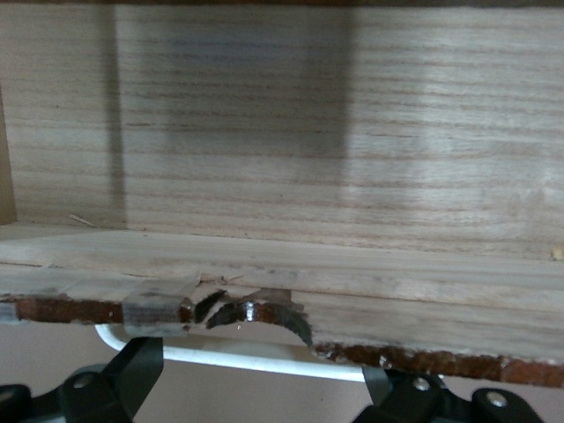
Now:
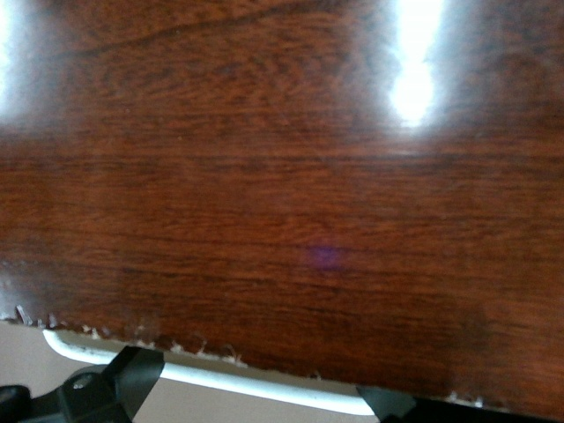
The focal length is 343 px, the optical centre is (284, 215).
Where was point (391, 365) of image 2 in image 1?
on the gripper
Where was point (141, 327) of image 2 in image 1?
moved
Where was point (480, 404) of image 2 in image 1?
on the gripper
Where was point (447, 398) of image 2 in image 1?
on the gripper
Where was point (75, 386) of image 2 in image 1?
on the gripper
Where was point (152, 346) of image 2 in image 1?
on the gripper
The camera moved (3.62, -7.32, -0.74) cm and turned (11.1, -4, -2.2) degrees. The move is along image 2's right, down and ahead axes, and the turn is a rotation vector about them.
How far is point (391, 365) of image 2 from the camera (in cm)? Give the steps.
Same point in image 1: it moves with the camera, so can't triangulate
Estimated depth ≈ 7.6 cm
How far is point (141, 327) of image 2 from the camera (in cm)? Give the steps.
Same point in image 1: it moved, so can't triangulate
Estimated depth ≈ 8.9 cm
